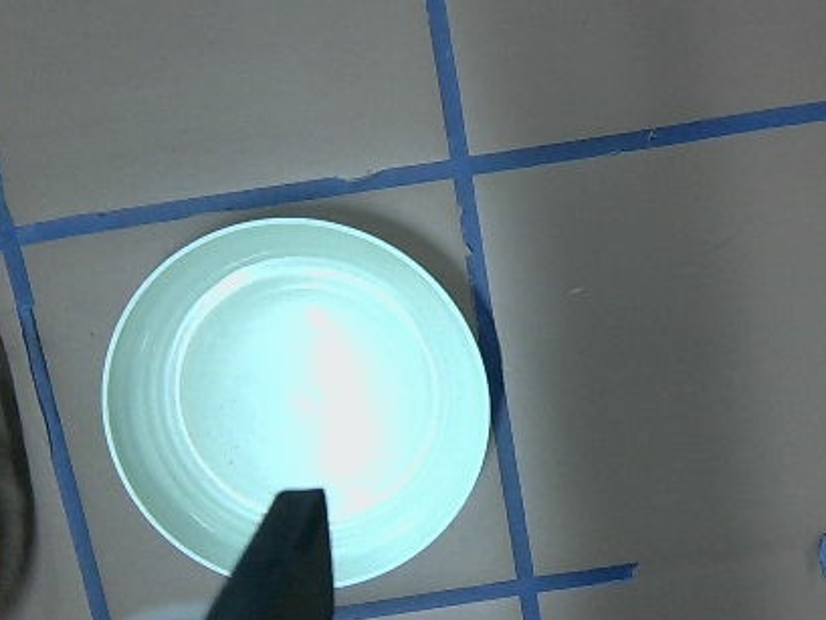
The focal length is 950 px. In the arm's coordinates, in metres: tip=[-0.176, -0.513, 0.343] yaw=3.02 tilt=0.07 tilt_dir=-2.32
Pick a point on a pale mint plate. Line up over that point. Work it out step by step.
Pale mint plate: at (287, 356)
Where the gripper would land: (554, 259)
Gap right in the picture ≈ -0.141 m
Gap up in the picture ≈ -0.048 m
Picture right, in the arm's axes = (cos(yaw), sin(yaw)) = (cos(3.02), sin(3.02)) = (-0.993, 0.121)
Picture up, in the arm's axes = (-sin(yaw), cos(yaw)) = (-0.121, -0.993)
Move = gap right · picture right + gap up · picture up = -0.141 · (-0.993, 0.121) + (-0.048) · (-0.121, -0.993) = (0.146, 0.031) m
New position = tip + move = (-0.176, -0.513) + (0.146, 0.031) = (-0.030, -0.482) m
Distance to move = √(0.146² + 0.031²) = 0.149 m
Lined up before the move (within 0.02 m)? 0.149 ≥ 0.02, so no
